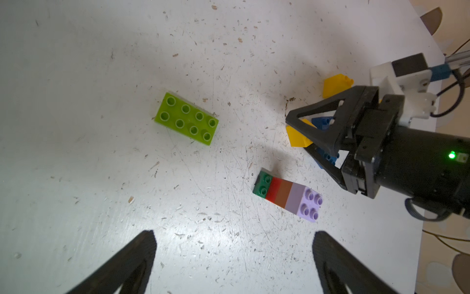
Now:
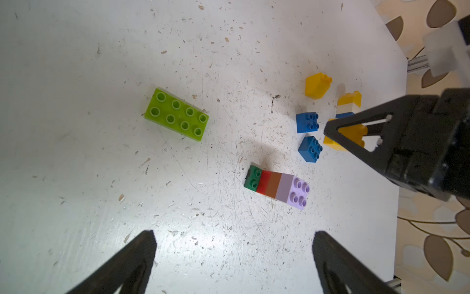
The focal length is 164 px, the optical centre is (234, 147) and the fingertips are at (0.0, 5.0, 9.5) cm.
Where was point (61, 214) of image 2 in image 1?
[75, 213]
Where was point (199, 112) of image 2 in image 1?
[209, 116]
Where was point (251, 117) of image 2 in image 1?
[262, 121]
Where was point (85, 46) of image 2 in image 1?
[99, 51]
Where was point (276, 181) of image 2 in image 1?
[286, 190]
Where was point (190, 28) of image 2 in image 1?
[203, 29]
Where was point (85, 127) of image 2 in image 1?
[97, 130]
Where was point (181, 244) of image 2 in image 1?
[187, 248]
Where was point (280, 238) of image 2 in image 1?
[288, 247]
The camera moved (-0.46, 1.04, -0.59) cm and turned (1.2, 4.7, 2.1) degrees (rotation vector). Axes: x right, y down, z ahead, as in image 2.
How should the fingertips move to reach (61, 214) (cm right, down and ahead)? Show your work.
Match in image 1: (75, 213)
Lens distortion: small
Without the rotation = (75, 213) rotated by (-1.2, -4.7, -2.1) degrees = (48, 230)
Disparity in y = 230 - 214 = 16 px
Pixels from centre = 230 - 147 = 83 px
Depth = (focal length * move down - pixels from centre * move ahead) / disparity = (164 * 1.04 - 83 * (-0.59)) / 16 = (170.56 - (-48.97)) / 16 = 219.53 / 16 = 13.7 cm
Right of the camera ≈ -14.5 cm
Down from the camera ≈ 5.3 cm
From the fingertips = (right, down, depth) - fingertips = (-14.5, 5.3, 13.7) - (0.0, 5.0, 9.5) = (-14.5, 0.3, 4.2) cm
If I closed now, would that point be between the fingertips? no
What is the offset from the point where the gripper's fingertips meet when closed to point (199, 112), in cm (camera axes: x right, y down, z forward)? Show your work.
Match in image 1: (209, 116)
Lens distortion: small
Without the rotation = (209, 116) rotated by (-1.2, -4.7, -2.1) degrees = (194, 120)
Disparity in y = 120 - 112 = 8 px, too small to triangulate
Estimated depth ≈ 19.2 cm
Right of the camera ≈ -4.0 cm
Down from the camera ≈ -3.9 cm
From the fingertips = (right, down, depth) - fingertips = (-4.0, -3.9, 19.2) - (0.0, 5.0, 9.5) = (-4.0, -8.9, 9.7) cm
If I closed now, would that point be between the fingertips? no
